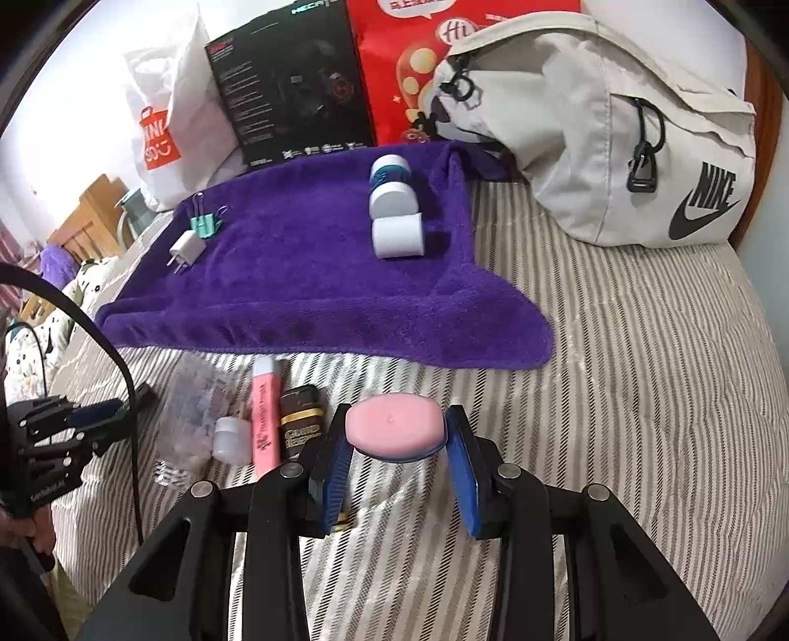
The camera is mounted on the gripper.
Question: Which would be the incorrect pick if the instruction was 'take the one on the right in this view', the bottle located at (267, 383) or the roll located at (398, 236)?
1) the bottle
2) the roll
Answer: 1

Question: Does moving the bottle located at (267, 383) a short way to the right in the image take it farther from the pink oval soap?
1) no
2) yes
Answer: 1

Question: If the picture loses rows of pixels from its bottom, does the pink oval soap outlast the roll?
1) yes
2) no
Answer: 2

